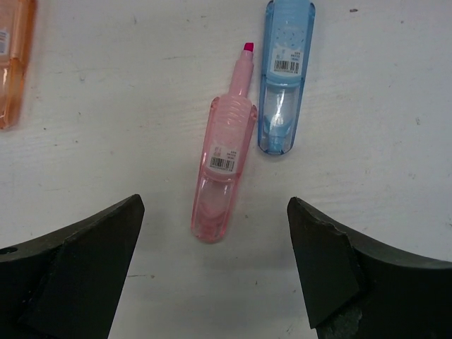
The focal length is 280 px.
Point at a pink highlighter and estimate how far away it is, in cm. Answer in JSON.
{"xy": [233, 114], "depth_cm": 15.5}
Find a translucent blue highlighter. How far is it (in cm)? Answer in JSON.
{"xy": [289, 18], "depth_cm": 14.7}
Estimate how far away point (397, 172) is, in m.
0.16
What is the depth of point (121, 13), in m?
0.16
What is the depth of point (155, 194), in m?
0.17
